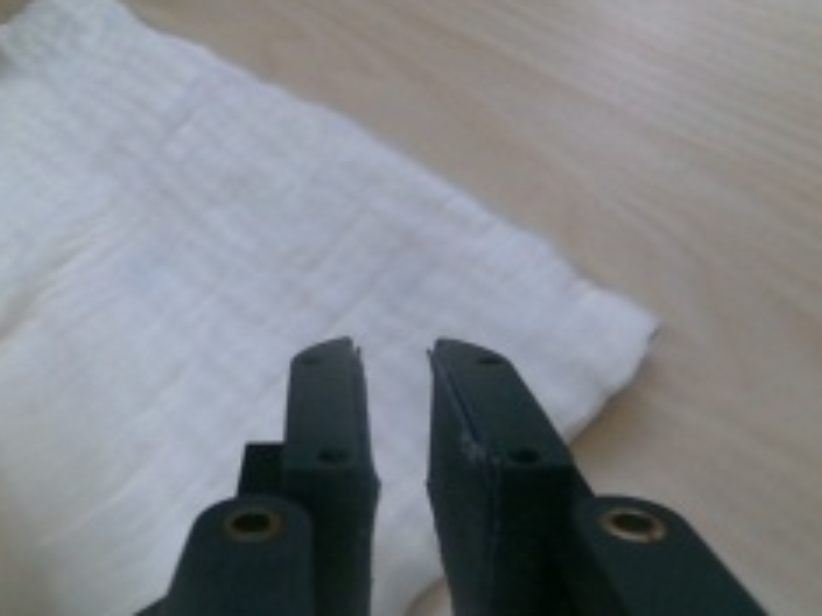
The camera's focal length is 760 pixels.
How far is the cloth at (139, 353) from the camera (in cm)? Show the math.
Physical size ≈ 15.2 cm
Edge pixels: (0, 506), (353, 122)
Size in pixels = √((353 - 0)² + (506 - 122)²) = 522 px
Distance from the camera = focal length · physical size / size in pixels = 760 · 15.2 / 522 = 22.1 cm
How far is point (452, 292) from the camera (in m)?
0.192
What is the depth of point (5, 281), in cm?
23.4
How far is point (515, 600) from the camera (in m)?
0.076
